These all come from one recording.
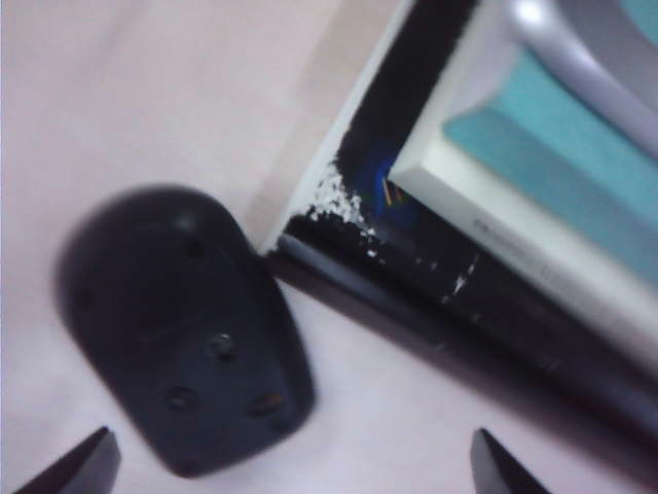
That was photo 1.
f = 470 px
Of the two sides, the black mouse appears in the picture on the left.
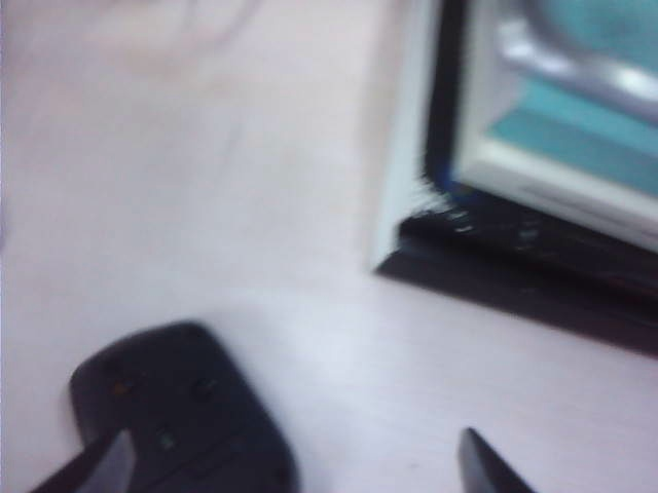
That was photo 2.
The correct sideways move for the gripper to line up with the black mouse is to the left.
